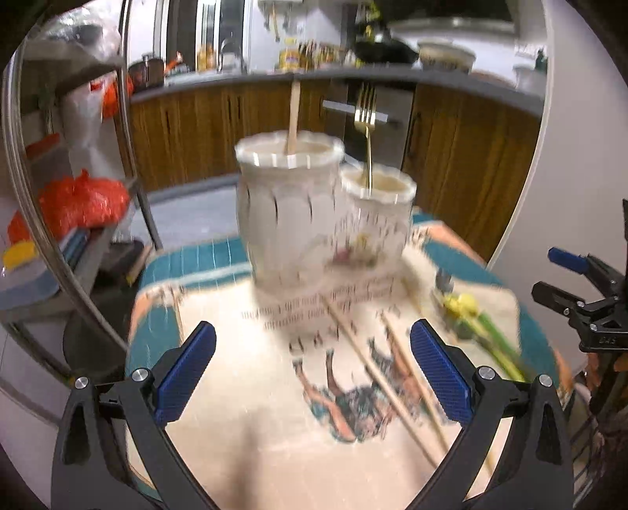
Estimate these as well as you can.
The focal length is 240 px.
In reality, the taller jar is 3.3 inches wide.
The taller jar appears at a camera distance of 6.4 inches.
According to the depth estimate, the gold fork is 9.5 inches from the camera.
